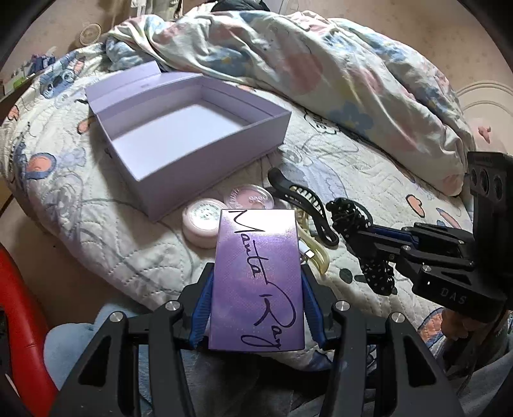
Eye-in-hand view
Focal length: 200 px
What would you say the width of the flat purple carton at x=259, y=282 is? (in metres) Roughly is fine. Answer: Roughly 0.05 m.
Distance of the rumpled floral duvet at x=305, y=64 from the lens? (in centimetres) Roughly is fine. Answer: Roughly 36 cm.
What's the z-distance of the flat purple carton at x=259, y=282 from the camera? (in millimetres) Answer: Roughly 102 mm.
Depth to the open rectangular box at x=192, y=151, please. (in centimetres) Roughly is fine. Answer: Roughly 17 cm.
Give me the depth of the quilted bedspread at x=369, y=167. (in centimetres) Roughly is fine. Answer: Roughly 34 cm.
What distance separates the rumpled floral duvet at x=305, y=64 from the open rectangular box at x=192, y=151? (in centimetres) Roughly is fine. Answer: Roughly 41 cm.
